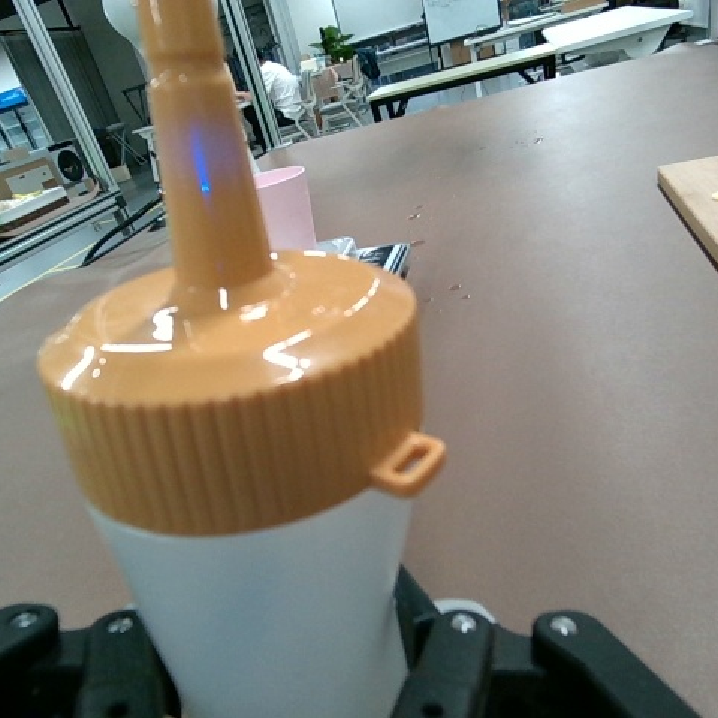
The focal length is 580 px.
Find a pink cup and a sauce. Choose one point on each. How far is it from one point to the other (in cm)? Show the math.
Pink cup: at (281, 207), depth ≈ 49.1 cm
Sauce: at (246, 494), depth ≈ 6.7 cm
Difference in the image plane ≈ 15.6 cm
Depth difference = 49.1 - 6.7 = 42.4 cm
Distance = sqrt(difference in the image plane^2 + depth difference^2) = sqrt(15.6^2 + 42.4^2) = 45.2 cm
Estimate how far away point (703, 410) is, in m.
0.294
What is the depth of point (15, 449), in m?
0.451
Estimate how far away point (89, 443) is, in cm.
6.7
